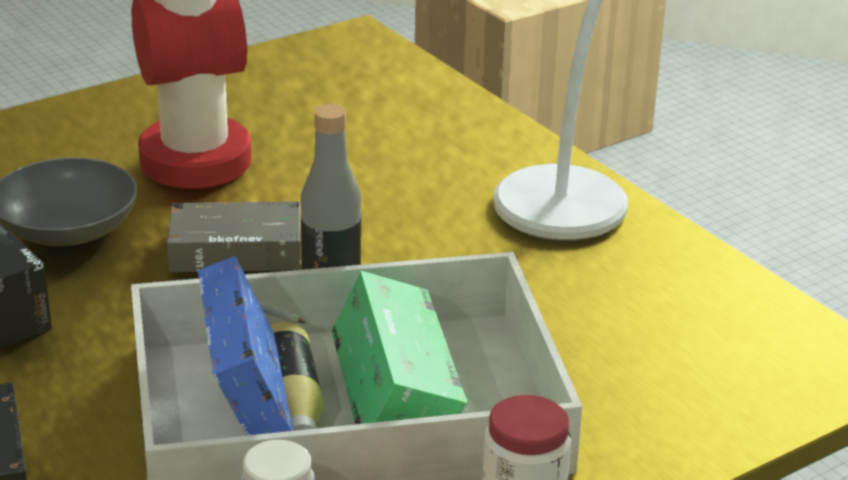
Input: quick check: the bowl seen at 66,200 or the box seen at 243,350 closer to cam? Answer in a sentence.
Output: The nearer one is the box.
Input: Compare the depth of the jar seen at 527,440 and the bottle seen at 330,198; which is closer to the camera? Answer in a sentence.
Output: I'd say the jar.
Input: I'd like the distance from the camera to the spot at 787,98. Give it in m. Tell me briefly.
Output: 3.93 meters or so.
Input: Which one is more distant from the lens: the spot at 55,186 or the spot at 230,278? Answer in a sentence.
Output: The spot at 55,186 is the more distant one.
